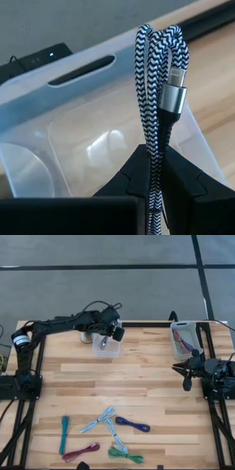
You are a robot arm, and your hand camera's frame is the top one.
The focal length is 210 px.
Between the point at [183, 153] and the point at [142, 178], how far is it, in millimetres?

159 mm

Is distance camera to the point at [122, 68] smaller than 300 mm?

yes

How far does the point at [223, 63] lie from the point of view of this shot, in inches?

9.1 in

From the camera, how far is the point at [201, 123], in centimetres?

22.1 cm

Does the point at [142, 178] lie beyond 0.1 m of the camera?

no

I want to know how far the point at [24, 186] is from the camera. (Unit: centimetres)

18.7 cm

